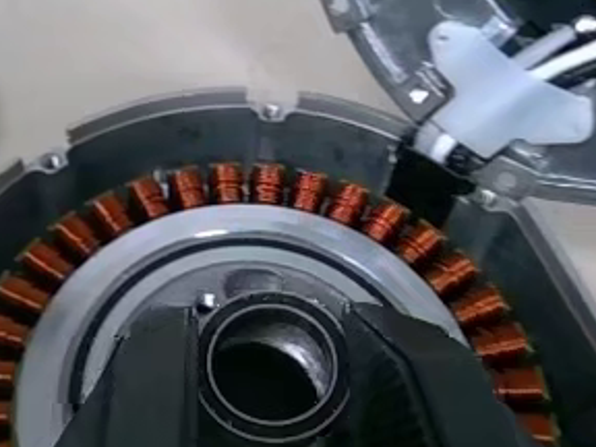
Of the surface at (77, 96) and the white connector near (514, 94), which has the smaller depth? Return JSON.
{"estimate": "white connector near (514, 94)"}

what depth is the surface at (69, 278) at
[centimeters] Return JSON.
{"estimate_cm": 11.3}

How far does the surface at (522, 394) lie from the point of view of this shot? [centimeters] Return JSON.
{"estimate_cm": 11.2}

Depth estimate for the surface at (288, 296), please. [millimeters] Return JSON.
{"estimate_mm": 107}

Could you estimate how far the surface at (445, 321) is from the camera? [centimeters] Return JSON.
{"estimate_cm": 11.4}

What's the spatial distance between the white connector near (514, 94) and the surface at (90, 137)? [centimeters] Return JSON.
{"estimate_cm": 6.1}

